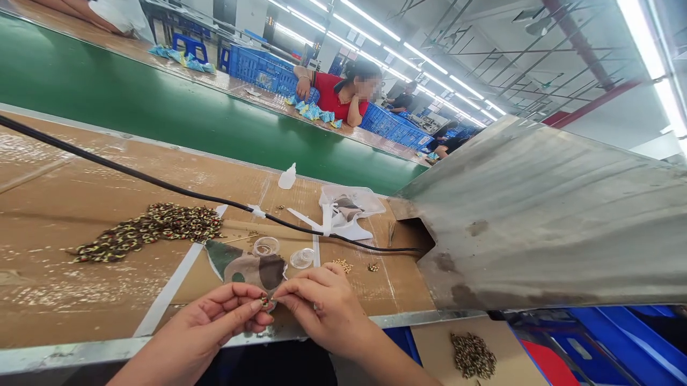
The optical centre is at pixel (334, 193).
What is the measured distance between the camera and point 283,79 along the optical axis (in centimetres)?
102.8

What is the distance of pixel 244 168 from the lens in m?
0.427

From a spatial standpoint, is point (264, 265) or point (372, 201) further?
point (372, 201)

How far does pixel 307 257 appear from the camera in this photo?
0.280 meters

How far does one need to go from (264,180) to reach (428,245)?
50.4cm

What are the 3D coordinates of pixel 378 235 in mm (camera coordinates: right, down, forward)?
(116, 147, 447)

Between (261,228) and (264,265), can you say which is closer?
(264,265)

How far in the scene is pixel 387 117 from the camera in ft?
5.024

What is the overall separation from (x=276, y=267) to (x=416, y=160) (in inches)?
61.88

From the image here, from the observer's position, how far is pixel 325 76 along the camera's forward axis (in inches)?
42.80

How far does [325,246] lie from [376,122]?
5.596ft

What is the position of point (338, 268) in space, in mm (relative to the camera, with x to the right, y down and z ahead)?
(7, 142, 243)

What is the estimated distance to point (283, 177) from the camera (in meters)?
0.408

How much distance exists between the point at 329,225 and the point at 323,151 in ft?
4.380

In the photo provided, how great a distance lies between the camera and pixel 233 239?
28.5 centimetres

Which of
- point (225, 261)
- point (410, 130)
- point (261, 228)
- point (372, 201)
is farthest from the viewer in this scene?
point (410, 130)

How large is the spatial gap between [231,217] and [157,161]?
0.220 meters

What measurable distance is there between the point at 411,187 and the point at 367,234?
255 mm

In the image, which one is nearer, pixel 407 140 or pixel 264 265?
pixel 264 265

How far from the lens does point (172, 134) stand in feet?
2.593

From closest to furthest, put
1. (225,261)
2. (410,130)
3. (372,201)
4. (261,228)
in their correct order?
(225,261) < (261,228) < (372,201) < (410,130)

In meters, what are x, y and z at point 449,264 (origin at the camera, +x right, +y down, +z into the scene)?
(0.244, 0.200, 0.359)

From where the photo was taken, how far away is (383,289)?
1.092 feet
